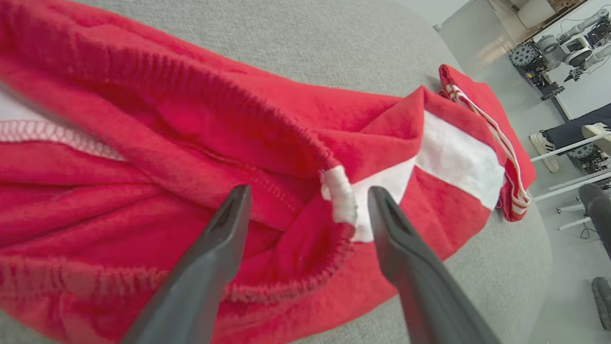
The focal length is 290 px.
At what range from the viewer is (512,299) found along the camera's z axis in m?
0.283

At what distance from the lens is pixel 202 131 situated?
118 mm

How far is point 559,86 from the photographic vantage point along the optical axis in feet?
9.318

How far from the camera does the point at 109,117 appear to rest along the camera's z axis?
102mm

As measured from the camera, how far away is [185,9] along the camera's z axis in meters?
0.172

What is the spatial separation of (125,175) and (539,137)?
8.332ft

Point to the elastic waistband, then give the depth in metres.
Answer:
(33, 275), 0.082 metres

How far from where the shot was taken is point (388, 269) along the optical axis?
0.082 m

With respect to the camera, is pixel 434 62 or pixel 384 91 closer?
pixel 384 91

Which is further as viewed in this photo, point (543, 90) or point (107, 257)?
point (543, 90)

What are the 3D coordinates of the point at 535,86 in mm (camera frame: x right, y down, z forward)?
(2280, -846, 2897)

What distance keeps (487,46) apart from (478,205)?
298.6 centimetres

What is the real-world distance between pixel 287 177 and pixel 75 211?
0.080 meters

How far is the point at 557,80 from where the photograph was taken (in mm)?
2868

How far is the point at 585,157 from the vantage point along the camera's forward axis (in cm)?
254.8

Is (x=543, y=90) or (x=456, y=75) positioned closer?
(x=456, y=75)

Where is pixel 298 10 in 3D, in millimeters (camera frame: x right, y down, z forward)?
(-6, -138, 250)

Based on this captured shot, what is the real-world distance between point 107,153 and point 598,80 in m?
4.025
